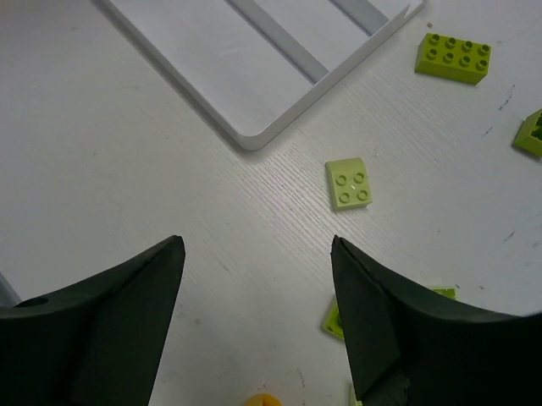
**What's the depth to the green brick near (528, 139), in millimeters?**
305mm

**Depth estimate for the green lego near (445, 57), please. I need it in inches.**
12.3in

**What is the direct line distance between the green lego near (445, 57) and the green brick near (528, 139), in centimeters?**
10.9cm

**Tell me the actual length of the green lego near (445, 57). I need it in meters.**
0.066m

